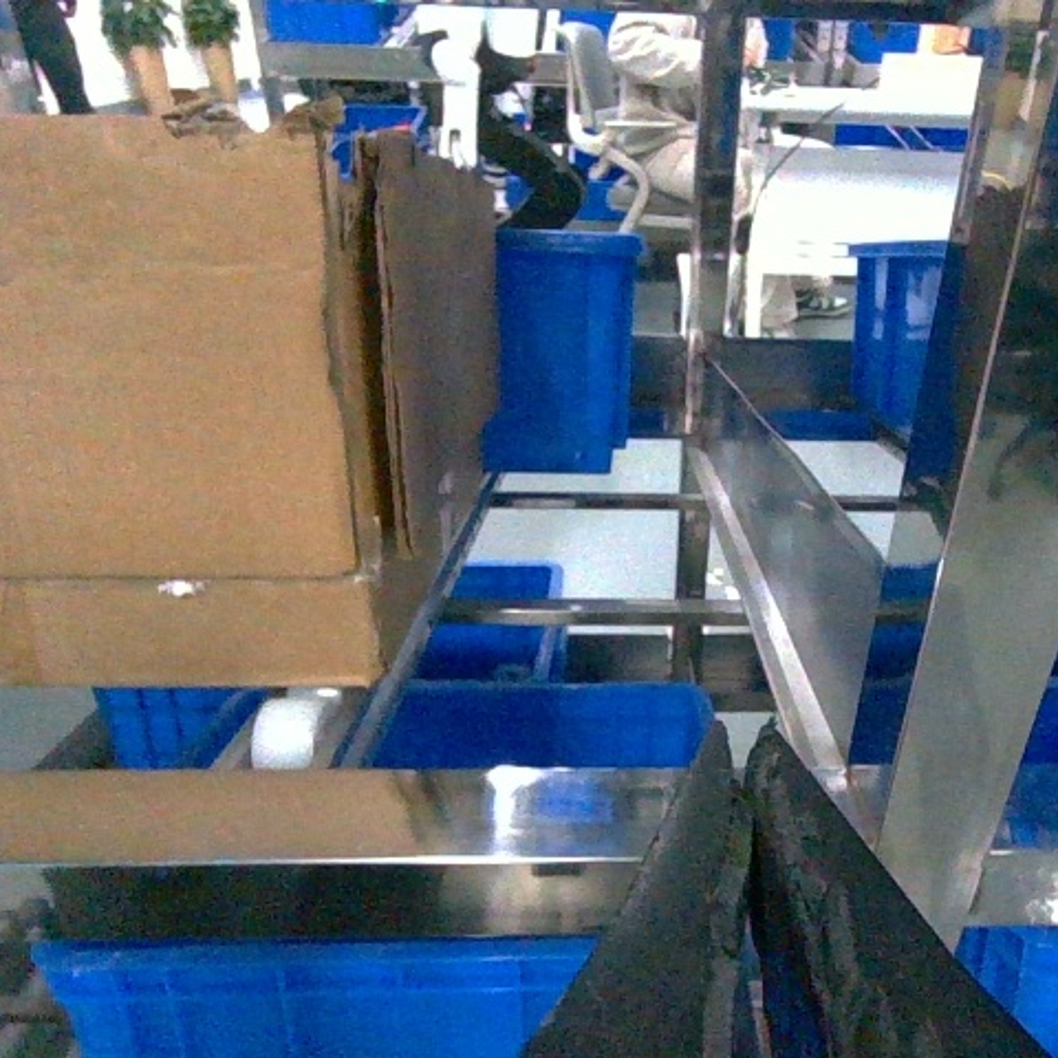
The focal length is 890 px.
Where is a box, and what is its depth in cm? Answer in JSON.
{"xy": [181, 435], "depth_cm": 30.3}
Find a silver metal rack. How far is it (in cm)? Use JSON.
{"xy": [219, 854], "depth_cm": 27.5}
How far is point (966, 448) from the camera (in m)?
0.209
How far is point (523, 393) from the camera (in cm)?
65.1
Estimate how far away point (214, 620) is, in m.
0.330
